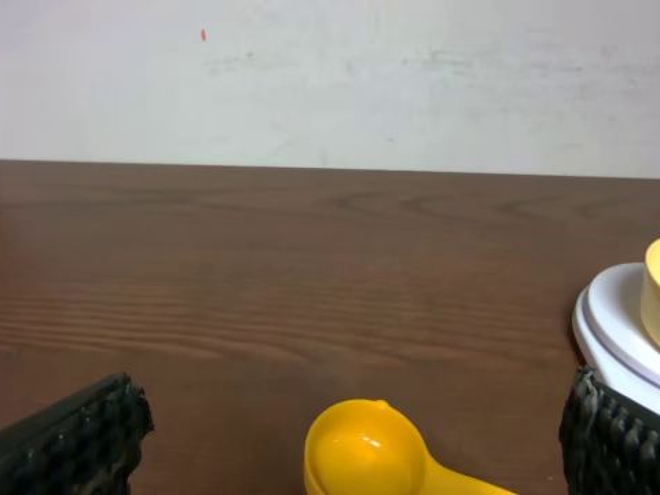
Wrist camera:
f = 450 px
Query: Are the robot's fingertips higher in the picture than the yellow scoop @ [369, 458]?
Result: Yes.
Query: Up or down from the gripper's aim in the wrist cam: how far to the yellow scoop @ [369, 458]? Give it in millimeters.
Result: 139 millimeters down in the tool frame.
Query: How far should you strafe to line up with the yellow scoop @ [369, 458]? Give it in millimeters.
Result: Roughly 7 millimeters right.
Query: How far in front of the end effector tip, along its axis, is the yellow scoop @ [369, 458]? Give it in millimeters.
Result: Roughly 98 millimeters ahead of the tips.
